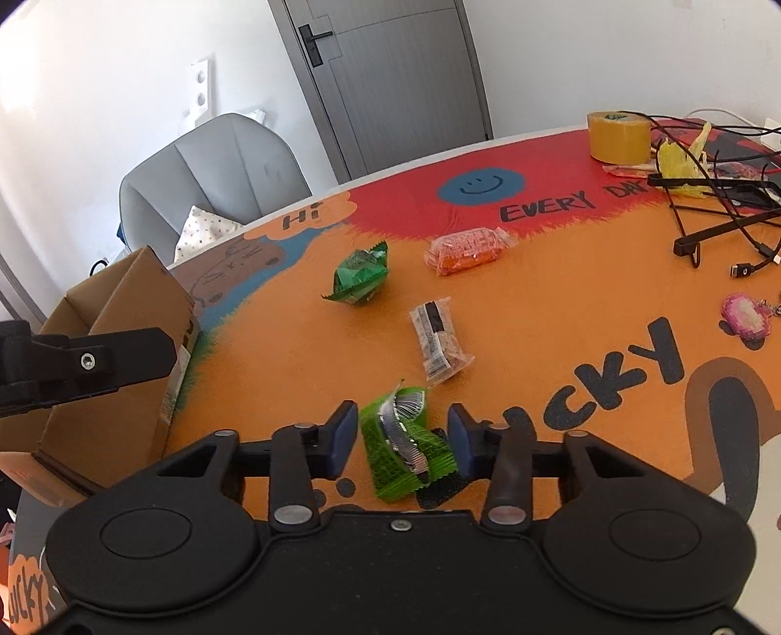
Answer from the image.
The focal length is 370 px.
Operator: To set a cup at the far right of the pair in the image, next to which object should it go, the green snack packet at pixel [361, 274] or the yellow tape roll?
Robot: the yellow tape roll
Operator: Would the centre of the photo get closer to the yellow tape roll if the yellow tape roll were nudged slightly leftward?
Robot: yes
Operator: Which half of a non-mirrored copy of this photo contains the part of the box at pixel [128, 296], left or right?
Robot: left
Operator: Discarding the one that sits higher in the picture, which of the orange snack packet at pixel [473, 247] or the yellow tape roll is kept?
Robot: the orange snack packet
